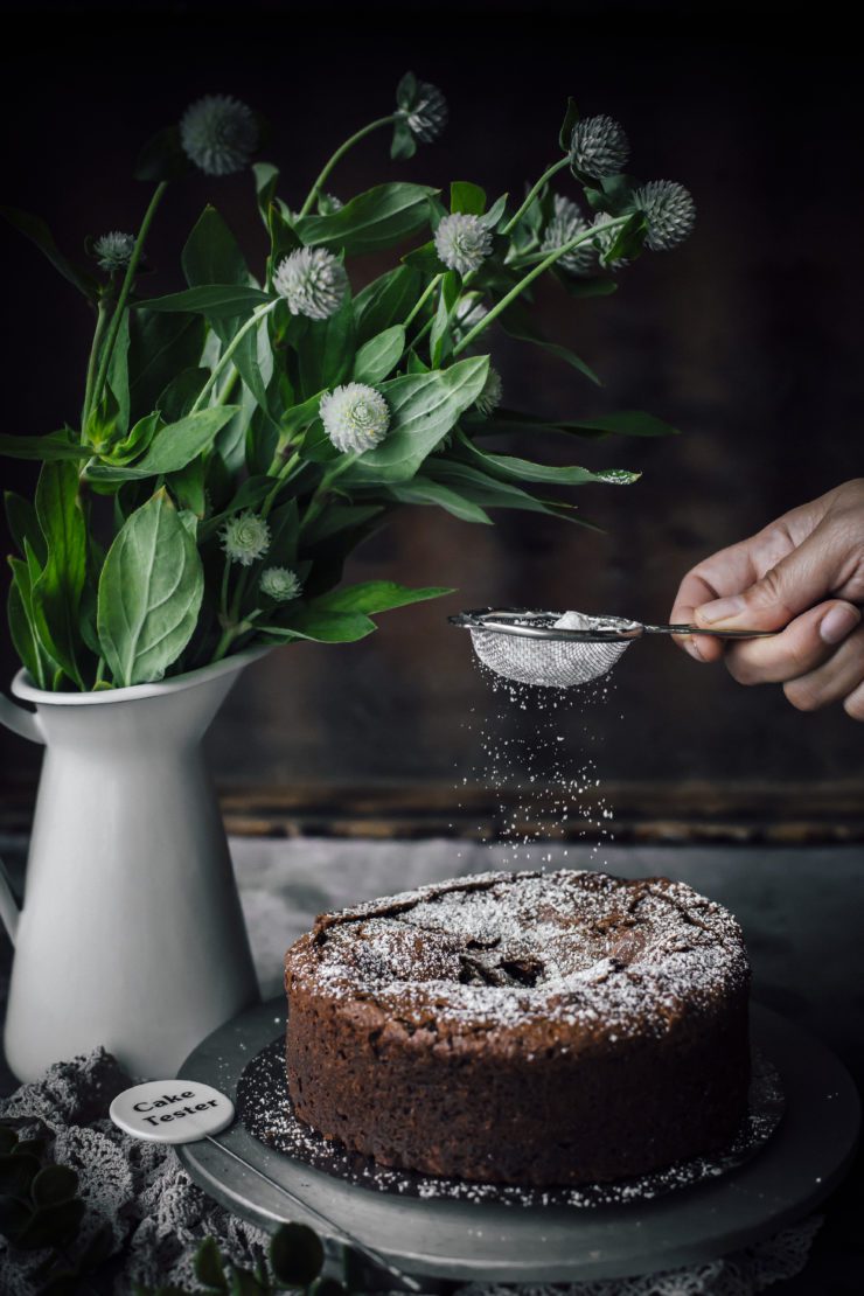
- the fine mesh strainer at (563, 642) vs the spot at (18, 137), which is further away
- the spot at (18, 137)
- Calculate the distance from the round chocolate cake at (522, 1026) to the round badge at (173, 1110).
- approximately 14.3 cm
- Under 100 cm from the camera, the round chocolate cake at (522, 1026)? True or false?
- true
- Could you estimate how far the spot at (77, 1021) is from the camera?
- approximately 80.5 cm
